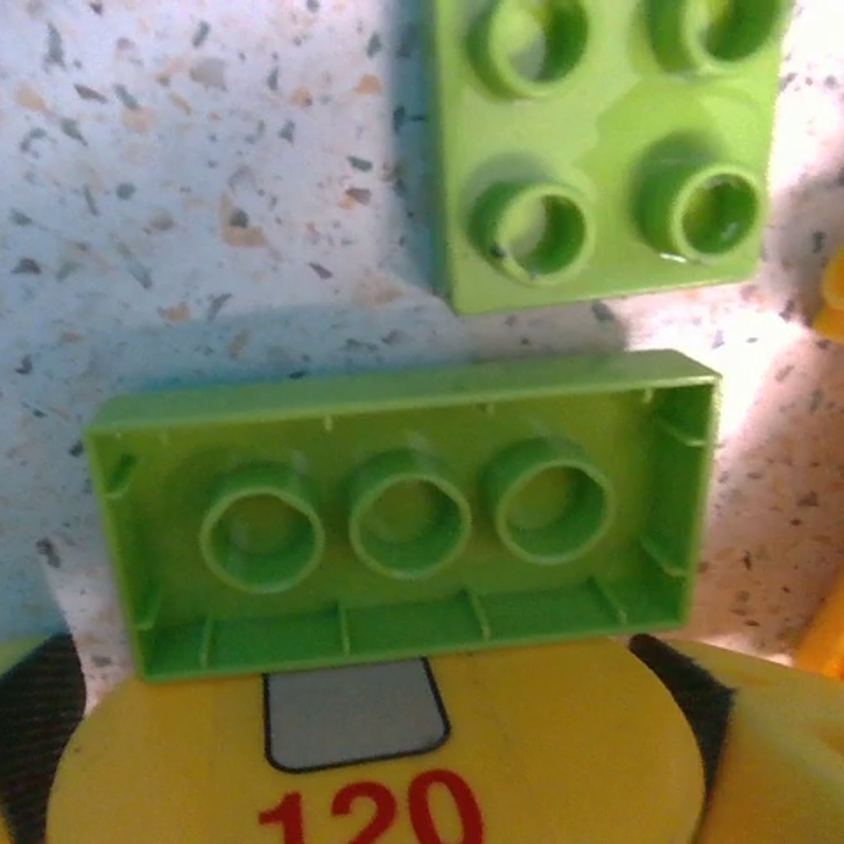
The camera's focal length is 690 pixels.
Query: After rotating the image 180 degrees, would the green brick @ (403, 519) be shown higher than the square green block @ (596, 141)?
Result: yes
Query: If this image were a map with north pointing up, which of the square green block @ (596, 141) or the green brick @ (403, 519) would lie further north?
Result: the square green block
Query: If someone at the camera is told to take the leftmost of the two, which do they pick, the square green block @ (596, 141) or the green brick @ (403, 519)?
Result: the green brick
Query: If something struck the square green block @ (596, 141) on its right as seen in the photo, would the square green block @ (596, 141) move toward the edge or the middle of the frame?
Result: the middle
